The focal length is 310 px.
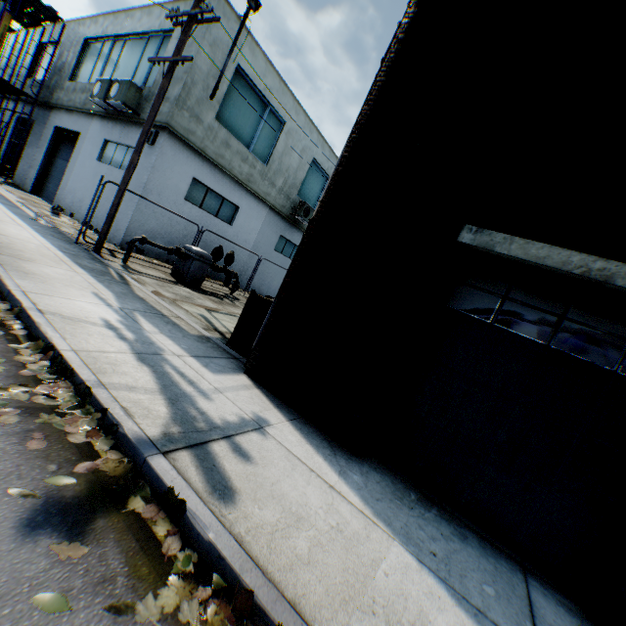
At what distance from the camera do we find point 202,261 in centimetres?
1171

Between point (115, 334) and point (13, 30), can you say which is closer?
point (115, 334)

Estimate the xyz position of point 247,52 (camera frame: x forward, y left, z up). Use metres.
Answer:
(12.81, 2.66, 10.67)

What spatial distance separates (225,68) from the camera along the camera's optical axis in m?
12.3

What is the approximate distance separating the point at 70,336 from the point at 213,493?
9.16 feet

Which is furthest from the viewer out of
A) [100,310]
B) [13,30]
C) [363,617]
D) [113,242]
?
[13,30]

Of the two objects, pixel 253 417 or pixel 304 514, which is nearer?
pixel 304 514

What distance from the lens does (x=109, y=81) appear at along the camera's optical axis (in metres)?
12.8

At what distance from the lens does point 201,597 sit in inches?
73.1

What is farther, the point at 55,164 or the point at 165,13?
the point at 55,164

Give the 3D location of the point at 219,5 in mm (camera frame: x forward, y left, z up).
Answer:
(11336, 3383, 11141)

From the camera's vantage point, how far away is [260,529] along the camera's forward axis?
229 cm

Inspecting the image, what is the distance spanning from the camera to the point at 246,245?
17.1m

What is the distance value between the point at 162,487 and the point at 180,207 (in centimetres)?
1327

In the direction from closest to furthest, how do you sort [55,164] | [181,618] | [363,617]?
[181,618]
[363,617]
[55,164]

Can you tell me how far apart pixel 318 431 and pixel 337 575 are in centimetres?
214

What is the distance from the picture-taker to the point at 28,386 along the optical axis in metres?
2.92

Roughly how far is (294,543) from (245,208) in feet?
51.8

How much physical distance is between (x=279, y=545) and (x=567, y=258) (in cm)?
386

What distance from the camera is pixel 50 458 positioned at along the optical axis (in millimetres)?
2324

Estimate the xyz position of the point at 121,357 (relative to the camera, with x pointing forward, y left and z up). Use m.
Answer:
(3.87, 2.36, -0.55)

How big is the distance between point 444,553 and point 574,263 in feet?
10.5

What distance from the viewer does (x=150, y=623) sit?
1649 millimetres
